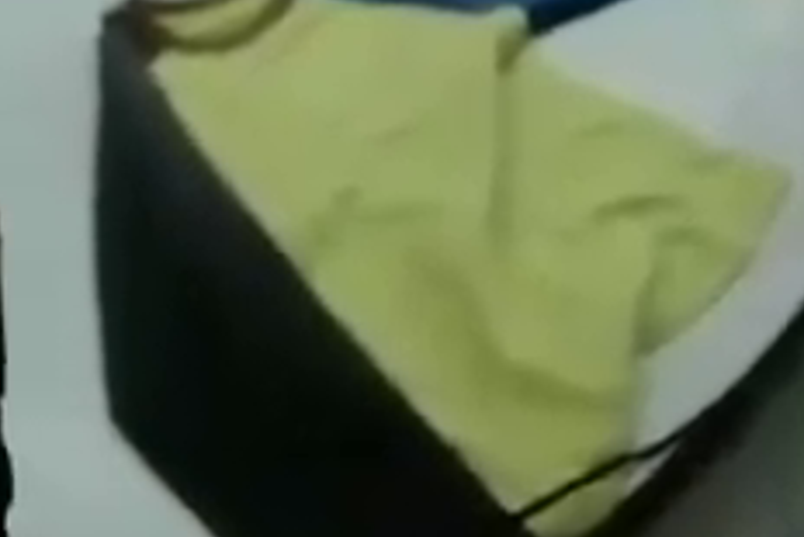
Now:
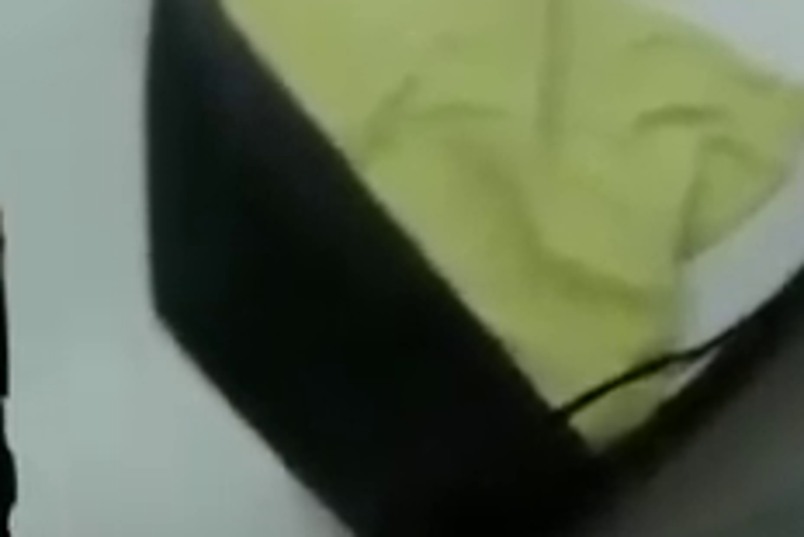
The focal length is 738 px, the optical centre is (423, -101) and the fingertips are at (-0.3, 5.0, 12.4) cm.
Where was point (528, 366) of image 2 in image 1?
[483, 471]
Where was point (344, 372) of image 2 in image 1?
[296, 477]
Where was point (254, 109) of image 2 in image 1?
[199, 207]
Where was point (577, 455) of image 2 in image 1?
out of view
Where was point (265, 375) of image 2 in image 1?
[216, 479]
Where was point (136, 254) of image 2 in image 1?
[89, 351]
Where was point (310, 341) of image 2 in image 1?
[260, 446]
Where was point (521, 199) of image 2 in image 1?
[472, 301]
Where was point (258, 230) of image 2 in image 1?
[204, 335]
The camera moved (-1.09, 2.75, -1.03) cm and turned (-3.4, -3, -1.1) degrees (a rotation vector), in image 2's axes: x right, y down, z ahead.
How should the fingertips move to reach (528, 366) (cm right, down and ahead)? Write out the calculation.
Same point in image 1: (483, 471)
Lens distortion: too large to triangulate
Depth ≈ 24.9 cm
Right of the camera ≈ 4.2 cm
Down from the camera ≈ 18.6 cm
From the fingertips = (right, down, depth) − fingertips = (4.2, 18.6, 24.9) − (-0.3, 5.0, 12.4) = (4.5, 13.6, 12.5) cm
Would the fingertips close on that exact spot? no
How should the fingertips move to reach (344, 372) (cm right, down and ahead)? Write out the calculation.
Same point in image 1: (296, 477)
Lens distortion: too large to triangulate
Depth ≈ 24.5 cm
Right of the camera ≈ -3.1 cm
Down from the camera ≈ 18.6 cm
From the fingertips = (right, down, depth) − fingertips = (-3.1, 18.6, 24.5) − (-0.3, 5.0, 12.4) = (-2.8, 13.6, 12.1) cm
Would the fingertips close on that exact spot? no
